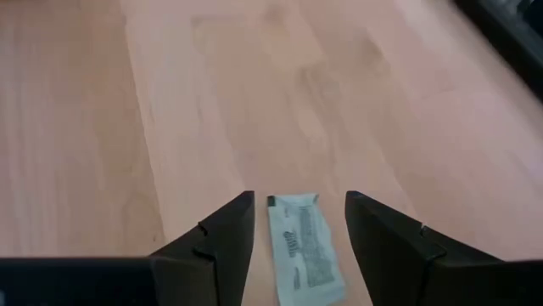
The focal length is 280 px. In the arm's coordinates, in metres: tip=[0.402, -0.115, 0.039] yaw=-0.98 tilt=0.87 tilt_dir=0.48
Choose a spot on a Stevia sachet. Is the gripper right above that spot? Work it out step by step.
Stevia sachet: pixel (304, 244)
Going straight down, the gripper lands at: (282, 231)
Gap right in the picture ≈ 0.012 m
Gap up in the picture ≈ -0.007 m
Picture right, in the arm's axes = (cos(yaw), sin(yaw)) = (cos(-0.98), sin(-0.98)) = (0.557, -0.830)
Picture up, in the arm's axes = (-sin(yaw), cos(yaw)) = (0.830, 0.557)
Move = gap right · picture right + gap up · picture up = 0.012 · (0.557, -0.830) + (-0.007) · (0.830, 0.557) = (0.001, -0.014) m
New position = tip + move = (0.402, -0.115) + (0.001, -0.014) = (0.403, -0.129) m
Distance to move = √(0.001² + (-0.014)²) = 0.014 m
Lined up (within 0.02 m)? 0.014 < 0.02, so yes
